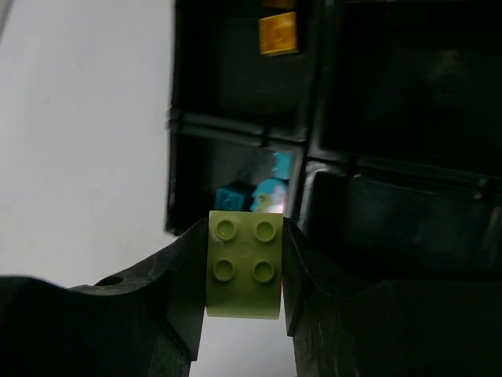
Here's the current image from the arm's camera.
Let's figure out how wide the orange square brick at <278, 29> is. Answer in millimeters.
36 mm
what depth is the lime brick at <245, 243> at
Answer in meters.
0.131 m
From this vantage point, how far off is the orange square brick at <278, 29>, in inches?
11.4 in
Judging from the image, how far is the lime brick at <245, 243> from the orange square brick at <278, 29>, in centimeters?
23.4 cm
